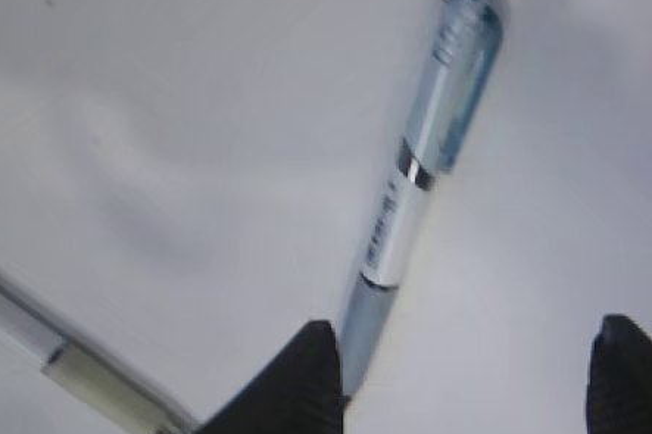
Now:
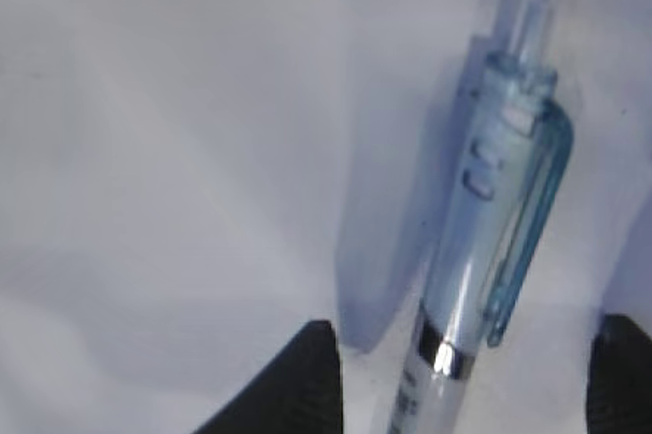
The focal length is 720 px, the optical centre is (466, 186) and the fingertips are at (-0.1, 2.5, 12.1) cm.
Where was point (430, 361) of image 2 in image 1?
[405, 172]
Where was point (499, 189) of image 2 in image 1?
[456, 60]
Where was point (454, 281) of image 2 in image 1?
[423, 118]
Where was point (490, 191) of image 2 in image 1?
[450, 62]
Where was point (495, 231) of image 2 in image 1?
[451, 89]
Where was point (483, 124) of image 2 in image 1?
[448, 18]
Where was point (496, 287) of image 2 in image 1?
[450, 136]
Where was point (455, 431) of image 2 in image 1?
[423, 227]
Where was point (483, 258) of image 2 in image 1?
[443, 106]
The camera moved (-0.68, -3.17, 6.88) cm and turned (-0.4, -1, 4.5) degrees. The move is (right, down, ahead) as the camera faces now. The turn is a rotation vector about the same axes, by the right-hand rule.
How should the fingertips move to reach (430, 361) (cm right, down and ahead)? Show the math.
Match in image 1: (405, 172)
Lens distortion: small
Without the rotation = (405, 172) rotated by (0.4, 1, -4.5) degrees = (417, 171)
Shift in y = 171 − 361 = -190 px
Pixels from centre = 171 − 186 = -15 px
Depth = (focal length × move down − pixels from centre × move ahead) / shift = (720 × (-3.17) − (-15) × 6.88) / (-190) = (-2282.4 − (-103.2)) / (-190) = -2179.2 / (-190) = 11.5 cm
Right of the camera = (x − centre x) × depth / focal length = (430 − 466) × 11.5 / 720 = -0.6 cm
Down from the camera = (y − centre y) × depth / focal length = (361 − 186) × 11.5 / 720 = 2.8 cm
From the fingertips = (right, down, depth) − fingertips = (-0.6, 2.8, 11.5) − (-0.1, 2.5, 12.1) = (-0.5, 0.3, -0.6) cm
Between the fingers? yes
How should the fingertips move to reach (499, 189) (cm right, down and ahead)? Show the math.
Match in image 1: (456, 60)
Lens distortion: small
Without the rotation = (456, 60) rotated by (0.4, 1, -4.5) degrees = (458, 56)
Shift in y = 56 − 189 = -133 px
Pixels from centre = 56 − 186 = -130 px
Depth = (focal length × move down − pixels from centre × move ahead) / shift = (720 × (-3.17) − (-130) × 6.88) / (-133) = (-2282.4 − (-894.4)) / (-133) = -1388 / (-133) = 10.4 cm
Right of the camera = (x − centre x) × depth / focal length = (499 − 466) × 10.4 / 720 = 0.5 cm
Down from the camera = (y − centre y) × depth / focal length = (189 − 186) × 10.4 / 720 = 0.0 cm
From the fingertips = (right, down, depth) − fingertips = (0.5, 0.0, 10.4) − (-0.1, 2.5, 12.1) = (0.6, -2.5, -1.7) cm
Between the fingers? no
